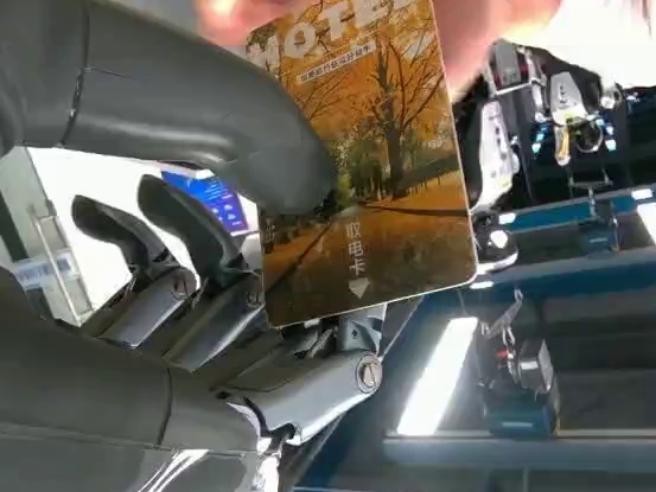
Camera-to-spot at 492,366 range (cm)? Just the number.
203
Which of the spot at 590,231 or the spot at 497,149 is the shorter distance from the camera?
spot at 497,149
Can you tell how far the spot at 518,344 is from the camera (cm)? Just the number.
200
